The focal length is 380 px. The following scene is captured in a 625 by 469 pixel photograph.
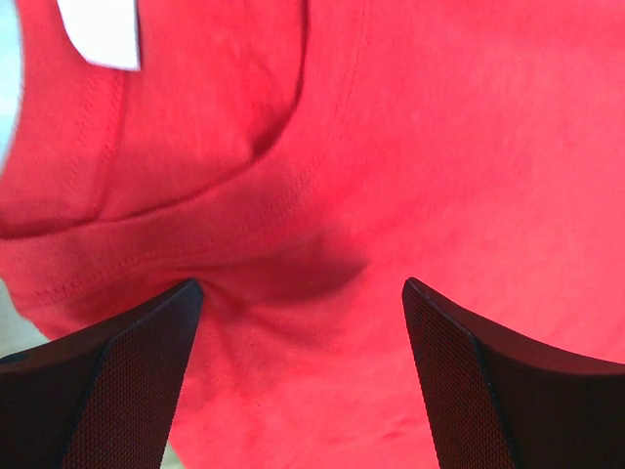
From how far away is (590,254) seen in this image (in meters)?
0.209

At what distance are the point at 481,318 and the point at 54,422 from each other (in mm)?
98

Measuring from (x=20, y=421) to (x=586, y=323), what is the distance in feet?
0.905

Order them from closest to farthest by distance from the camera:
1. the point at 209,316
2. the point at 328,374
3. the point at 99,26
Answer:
the point at 99,26 < the point at 209,316 < the point at 328,374

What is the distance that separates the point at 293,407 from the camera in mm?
189

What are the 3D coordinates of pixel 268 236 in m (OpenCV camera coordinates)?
(-0.018, -0.001, 0.147)

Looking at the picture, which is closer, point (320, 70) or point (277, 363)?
point (320, 70)

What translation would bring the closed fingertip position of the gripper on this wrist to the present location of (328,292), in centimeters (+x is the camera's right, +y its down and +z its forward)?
(1.2, 0.5, 1.8)

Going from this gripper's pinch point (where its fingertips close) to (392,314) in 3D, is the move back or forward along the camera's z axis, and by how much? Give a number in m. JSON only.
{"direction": "forward", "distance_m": 0.034}

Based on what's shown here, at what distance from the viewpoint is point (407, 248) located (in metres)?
0.172

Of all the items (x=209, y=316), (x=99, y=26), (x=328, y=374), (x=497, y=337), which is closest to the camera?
(x=497, y=337)

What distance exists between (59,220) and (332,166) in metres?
0.097

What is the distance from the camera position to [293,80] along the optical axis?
0.431 feet

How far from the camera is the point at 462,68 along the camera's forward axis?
0.147 meters

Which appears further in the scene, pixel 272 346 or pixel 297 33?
pixel 272 346

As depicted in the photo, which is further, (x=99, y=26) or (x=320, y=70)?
(x=320, y=70)

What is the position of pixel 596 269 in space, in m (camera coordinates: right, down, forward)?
(0.160, 0.017, 0.215)

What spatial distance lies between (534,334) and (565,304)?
0.025 meters

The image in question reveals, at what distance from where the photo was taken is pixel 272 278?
0.158m

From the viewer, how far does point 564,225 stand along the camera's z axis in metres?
0.195

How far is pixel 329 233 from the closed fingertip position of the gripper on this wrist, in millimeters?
25

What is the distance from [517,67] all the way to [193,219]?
14.1 cm

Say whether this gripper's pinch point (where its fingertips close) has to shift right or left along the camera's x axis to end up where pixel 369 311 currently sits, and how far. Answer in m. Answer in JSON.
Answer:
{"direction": "right", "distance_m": 0.032}

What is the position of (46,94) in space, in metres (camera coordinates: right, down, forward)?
(-0.081, -0.044, 0.114)

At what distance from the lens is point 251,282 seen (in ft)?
0.511

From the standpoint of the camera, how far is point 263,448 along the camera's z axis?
19.4 cm

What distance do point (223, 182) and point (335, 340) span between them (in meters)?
0.089
